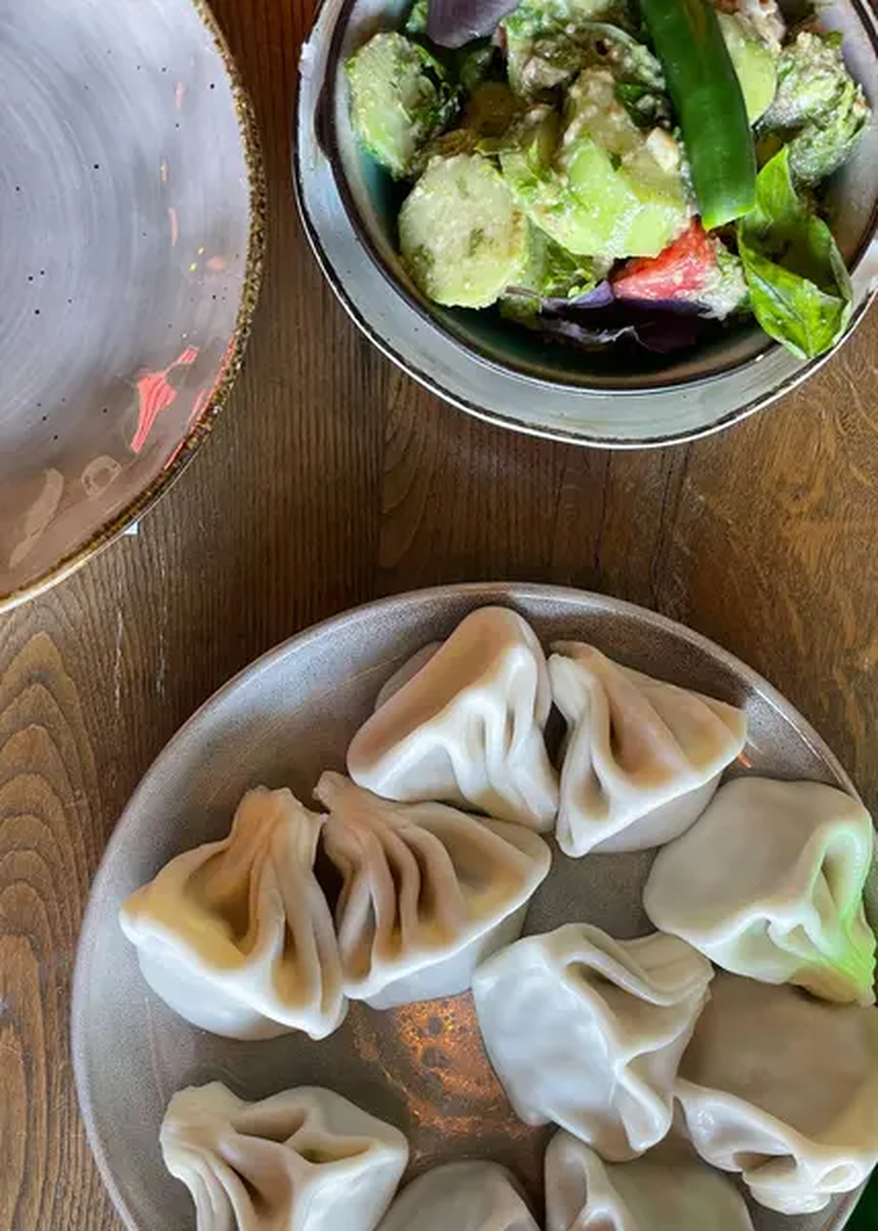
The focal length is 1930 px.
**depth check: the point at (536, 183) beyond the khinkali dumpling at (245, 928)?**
No.

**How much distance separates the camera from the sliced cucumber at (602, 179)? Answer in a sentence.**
The depth of the sliced cucumber at (602, 179) is 55.7cm.

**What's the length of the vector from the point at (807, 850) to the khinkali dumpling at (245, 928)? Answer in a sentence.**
The distance from the point at (807, 850) to the khinkali dumpling at (245, 928) is 19.5cm.

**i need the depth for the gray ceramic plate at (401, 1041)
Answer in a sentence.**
The camera's distance to the gray ceramic plate at (401, 1041) comes out to 67.7cm.

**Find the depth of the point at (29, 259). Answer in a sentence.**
In this image, the depth of the point at (29, 259) is roughly 64.6cm.

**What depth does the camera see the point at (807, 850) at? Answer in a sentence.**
Along the camera's viewing axis, the point at (807, 850) is 65.3cm out.

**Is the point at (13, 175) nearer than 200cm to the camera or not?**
Yes.

